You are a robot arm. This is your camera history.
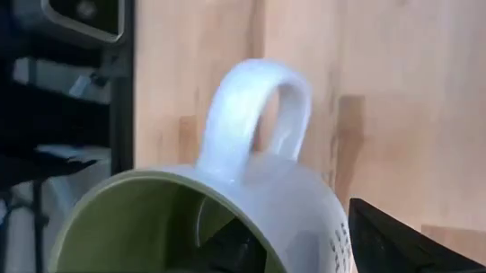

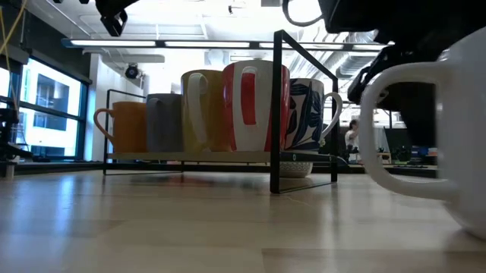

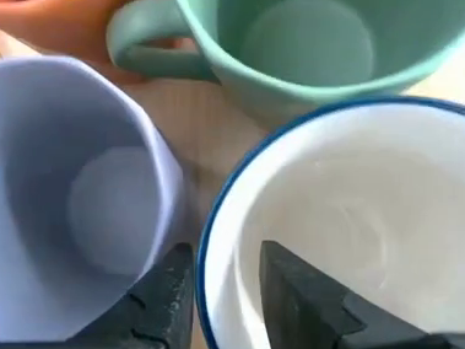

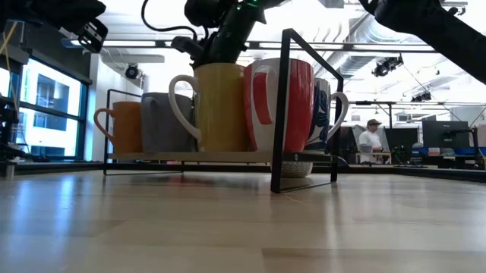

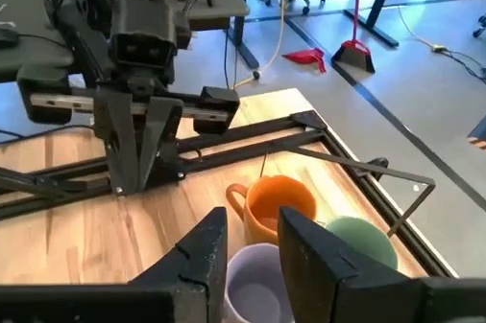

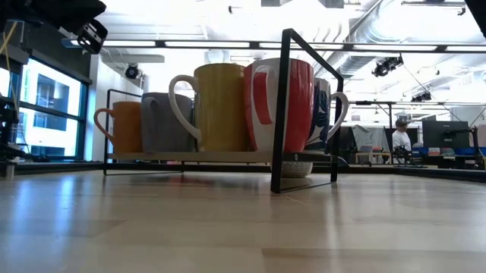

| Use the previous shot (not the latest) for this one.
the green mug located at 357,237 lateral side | right |
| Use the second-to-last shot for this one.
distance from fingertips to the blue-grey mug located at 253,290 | 12.5 inches |
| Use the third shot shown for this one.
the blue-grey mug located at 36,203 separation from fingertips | 4.0 inches |
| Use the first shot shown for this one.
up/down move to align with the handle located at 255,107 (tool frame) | 1.6 inches up |
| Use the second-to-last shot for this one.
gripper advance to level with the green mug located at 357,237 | 8.6 inches |
